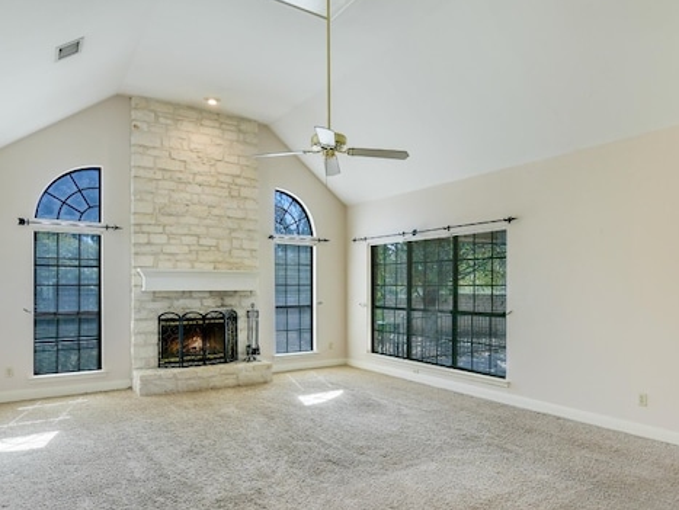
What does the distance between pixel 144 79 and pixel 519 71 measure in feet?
13.7

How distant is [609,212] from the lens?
177 inches

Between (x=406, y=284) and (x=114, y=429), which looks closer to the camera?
(x=114, y=429)

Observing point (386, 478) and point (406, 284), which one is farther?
point (406, 284)

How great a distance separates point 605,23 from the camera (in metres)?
3.61

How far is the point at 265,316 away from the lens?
727cm

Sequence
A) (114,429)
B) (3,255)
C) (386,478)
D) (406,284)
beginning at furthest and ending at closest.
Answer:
(406,284) > (3,255) > (114,429) > (386,478)

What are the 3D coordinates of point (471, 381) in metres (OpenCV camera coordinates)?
(1.66, 1.59, 5.81)

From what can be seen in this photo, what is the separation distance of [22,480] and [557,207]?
5.23 m

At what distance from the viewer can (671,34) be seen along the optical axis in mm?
3465

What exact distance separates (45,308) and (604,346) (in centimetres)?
627

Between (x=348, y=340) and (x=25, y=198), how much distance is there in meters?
4.90

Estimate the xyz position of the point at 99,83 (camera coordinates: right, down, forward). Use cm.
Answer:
(-264, -188, 552)

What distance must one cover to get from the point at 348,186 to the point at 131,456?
4.99 meters

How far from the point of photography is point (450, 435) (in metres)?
4.24

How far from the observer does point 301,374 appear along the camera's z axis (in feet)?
23.5

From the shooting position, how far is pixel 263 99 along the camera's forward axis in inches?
251

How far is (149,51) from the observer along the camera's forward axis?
5055 mm

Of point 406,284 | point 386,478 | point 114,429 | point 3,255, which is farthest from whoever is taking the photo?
point 406,284

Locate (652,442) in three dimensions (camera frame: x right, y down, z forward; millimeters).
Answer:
(2710, 1627, 3925)

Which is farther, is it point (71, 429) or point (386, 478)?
point (71, 429)

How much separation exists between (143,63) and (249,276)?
2878mm

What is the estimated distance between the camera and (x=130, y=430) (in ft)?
14.8
